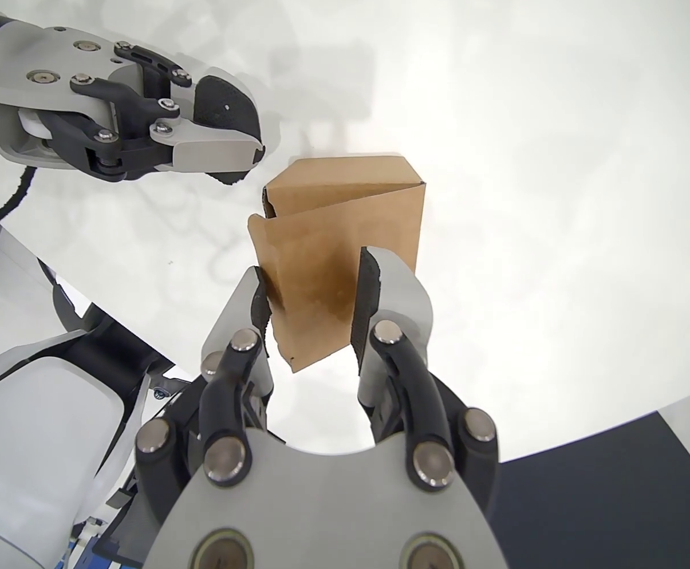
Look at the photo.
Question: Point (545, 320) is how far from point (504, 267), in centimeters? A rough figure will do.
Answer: About 8cm.

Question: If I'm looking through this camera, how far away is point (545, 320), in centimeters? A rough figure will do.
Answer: About 27cm.

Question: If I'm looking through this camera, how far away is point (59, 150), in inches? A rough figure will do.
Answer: About 4in.

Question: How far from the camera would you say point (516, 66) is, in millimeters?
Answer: About 161mm.

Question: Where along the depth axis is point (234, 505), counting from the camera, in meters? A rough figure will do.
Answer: About 0.05m.

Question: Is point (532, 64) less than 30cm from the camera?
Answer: Yep.

